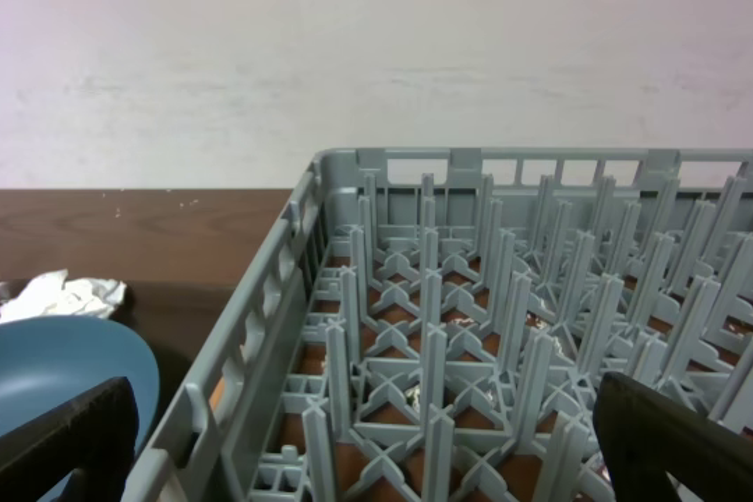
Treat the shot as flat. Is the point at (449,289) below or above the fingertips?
above
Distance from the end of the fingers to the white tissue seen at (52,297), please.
~39.2 cm
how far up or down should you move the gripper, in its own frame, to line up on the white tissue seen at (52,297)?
12.6 cm down
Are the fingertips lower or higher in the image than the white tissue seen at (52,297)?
lower
